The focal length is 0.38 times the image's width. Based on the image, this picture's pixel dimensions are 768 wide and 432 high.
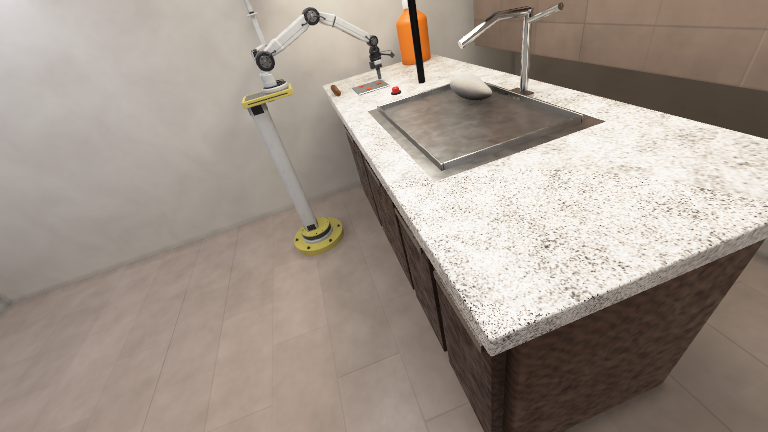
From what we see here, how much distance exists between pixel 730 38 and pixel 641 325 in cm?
88.1

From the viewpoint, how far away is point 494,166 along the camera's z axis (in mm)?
809

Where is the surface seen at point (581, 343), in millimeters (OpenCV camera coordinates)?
(449, 290, 696)

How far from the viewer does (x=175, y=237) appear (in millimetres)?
2482

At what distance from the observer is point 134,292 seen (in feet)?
7.134

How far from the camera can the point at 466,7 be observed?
219.4 centimetres

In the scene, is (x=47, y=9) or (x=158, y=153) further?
(x=158, y=153)

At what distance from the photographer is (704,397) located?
1051mm

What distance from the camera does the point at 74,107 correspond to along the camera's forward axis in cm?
186.2

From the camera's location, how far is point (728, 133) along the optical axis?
71.0 centimetres

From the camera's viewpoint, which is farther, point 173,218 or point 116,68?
point 173,218

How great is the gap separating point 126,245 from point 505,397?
284.1cm

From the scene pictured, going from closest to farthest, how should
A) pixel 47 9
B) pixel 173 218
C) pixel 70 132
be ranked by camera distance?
1. pixel 47 9
2. pixel 70 132
3. pixel 173 218

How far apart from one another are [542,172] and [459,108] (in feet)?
1.806

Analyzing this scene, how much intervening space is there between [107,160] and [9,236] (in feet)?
2.996

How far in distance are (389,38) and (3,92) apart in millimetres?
2305

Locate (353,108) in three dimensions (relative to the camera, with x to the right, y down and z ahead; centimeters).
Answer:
(-14.7, -51.9, 147.9)

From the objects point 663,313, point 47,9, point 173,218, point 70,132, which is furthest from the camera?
point 173,218

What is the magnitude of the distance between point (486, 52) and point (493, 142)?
1.898m

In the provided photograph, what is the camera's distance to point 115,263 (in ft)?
8.050

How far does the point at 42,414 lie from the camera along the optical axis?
1549mm

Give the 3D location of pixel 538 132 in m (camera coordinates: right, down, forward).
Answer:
(0.440, -0.238, 0.872)

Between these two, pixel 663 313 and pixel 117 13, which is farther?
pixel 117 13
